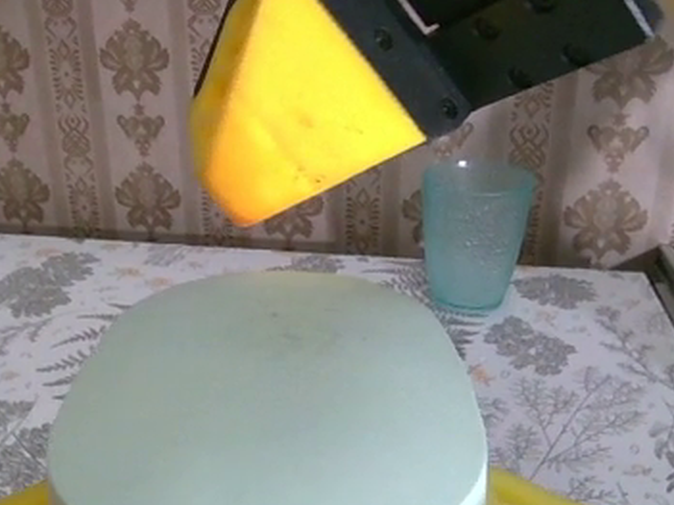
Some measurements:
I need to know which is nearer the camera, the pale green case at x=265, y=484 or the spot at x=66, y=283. pale green case at x=265, y=484
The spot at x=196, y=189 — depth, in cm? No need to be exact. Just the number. 71
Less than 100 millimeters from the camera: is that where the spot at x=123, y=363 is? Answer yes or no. yes
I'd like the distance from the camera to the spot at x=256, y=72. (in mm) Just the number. 158
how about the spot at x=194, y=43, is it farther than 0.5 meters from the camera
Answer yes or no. yes
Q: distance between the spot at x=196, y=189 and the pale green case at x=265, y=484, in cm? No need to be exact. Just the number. 68
